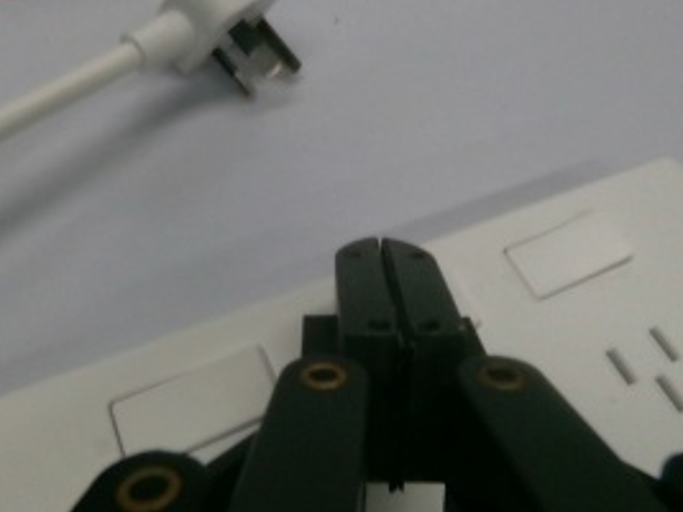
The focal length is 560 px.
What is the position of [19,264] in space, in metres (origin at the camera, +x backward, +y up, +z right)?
(-0.137, -0.002, -0.081)

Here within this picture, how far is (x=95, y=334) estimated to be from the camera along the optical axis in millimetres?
131

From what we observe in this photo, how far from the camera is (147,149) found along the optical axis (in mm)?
160

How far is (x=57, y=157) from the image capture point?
0.507 ft

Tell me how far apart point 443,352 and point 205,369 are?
4.8cm

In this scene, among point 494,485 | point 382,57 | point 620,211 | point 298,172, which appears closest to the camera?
point 494,485

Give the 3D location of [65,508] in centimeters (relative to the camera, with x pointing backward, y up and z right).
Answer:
(-9.0, -4.2, -4.6)

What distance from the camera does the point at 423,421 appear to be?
0.259 feet

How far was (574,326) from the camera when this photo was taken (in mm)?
121

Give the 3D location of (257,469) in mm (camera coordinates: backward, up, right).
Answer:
(-55, -21, -9)

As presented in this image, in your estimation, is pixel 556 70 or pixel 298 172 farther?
pixel 556 70

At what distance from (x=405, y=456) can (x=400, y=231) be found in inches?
3.36

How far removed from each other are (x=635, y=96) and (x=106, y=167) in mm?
180

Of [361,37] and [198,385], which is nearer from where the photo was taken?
[198,385]

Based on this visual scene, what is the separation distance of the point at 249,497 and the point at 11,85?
164 millimetres

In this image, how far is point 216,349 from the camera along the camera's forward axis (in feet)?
0.349

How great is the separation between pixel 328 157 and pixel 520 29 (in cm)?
10.1

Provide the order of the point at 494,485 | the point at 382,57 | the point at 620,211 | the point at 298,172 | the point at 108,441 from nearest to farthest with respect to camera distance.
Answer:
the point at 494,485
the point at 108,441
the point at 620,211
the point at 298,172
the point at 382,57

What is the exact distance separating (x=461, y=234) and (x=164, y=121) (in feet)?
0.315

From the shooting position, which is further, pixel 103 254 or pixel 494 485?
pixel 103 254

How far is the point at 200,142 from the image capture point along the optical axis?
0.164 metres

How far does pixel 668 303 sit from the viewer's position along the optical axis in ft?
0.417

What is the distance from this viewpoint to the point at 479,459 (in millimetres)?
66
